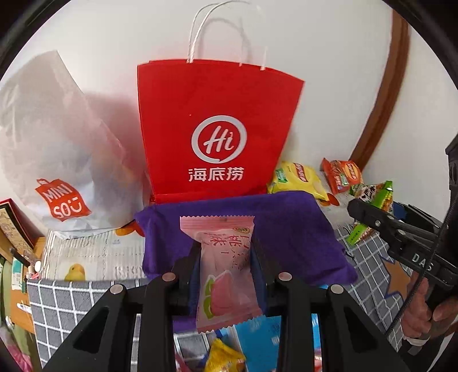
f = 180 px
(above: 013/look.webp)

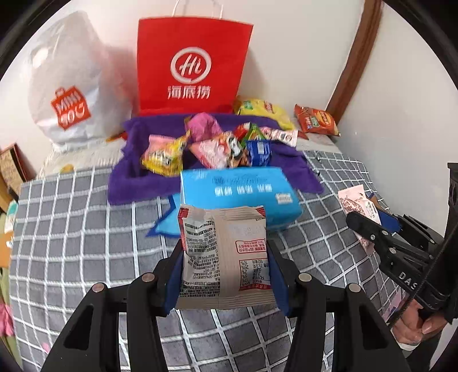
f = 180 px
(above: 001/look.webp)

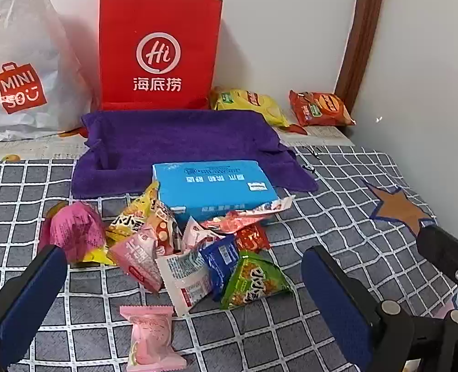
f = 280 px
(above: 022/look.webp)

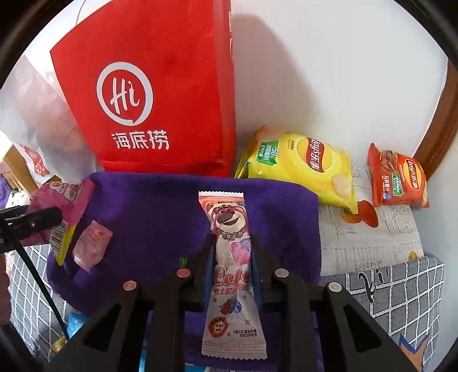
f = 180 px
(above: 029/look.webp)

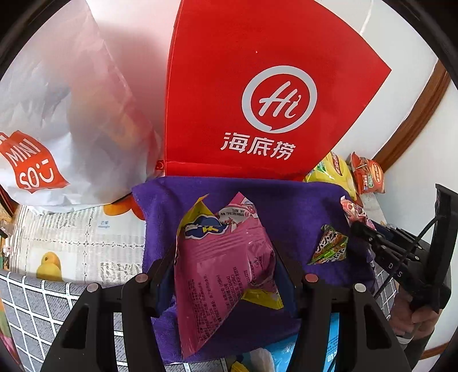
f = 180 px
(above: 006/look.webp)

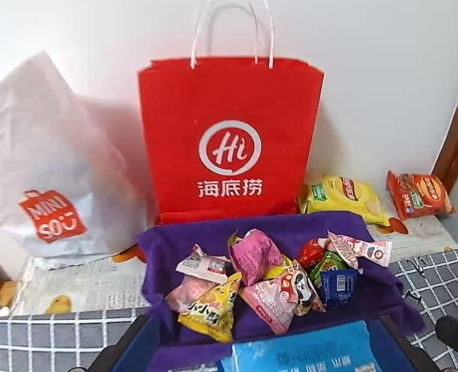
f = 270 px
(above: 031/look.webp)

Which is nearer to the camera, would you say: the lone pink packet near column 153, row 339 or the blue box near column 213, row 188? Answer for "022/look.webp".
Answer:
lone pink packet
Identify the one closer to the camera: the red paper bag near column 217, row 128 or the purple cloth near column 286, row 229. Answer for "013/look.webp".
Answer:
red paper bag
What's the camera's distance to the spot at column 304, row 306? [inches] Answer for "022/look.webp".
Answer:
12.0
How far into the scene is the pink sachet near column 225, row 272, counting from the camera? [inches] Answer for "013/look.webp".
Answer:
3.7
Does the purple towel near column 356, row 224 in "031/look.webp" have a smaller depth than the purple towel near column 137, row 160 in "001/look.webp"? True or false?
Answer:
false
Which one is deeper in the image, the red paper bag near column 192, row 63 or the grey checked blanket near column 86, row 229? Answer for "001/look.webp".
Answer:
red paper bag
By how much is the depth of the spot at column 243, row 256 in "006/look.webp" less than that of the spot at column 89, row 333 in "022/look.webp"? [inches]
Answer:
5.5
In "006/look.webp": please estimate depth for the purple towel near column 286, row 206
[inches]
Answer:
10.8
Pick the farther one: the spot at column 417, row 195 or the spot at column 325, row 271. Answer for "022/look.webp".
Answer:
spot at column 417, row 195
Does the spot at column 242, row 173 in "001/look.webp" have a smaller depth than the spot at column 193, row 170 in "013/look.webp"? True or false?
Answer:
true
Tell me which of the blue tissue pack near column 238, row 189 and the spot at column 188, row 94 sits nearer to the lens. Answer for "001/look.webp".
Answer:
blue tissue pack near column 238, row 189
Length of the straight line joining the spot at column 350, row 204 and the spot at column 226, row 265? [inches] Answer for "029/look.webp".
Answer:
8.3
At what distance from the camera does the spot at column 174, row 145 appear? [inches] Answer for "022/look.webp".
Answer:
20.2
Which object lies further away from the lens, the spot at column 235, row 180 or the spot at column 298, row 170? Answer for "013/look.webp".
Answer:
spot at column 298, row 170
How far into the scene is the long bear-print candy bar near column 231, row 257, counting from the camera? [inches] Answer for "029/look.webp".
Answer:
3.9
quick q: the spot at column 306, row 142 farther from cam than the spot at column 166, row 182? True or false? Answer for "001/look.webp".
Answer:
true
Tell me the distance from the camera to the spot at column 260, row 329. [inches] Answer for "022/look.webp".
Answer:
10.7
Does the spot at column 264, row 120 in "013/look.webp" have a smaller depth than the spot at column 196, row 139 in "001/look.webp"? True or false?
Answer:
true
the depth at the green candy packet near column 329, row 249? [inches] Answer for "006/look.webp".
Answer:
8.5
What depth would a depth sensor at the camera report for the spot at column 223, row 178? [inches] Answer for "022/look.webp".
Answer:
14.6
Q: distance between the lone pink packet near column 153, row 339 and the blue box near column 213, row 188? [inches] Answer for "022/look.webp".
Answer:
7.7
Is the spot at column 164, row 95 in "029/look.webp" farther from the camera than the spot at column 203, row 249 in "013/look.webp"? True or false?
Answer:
true
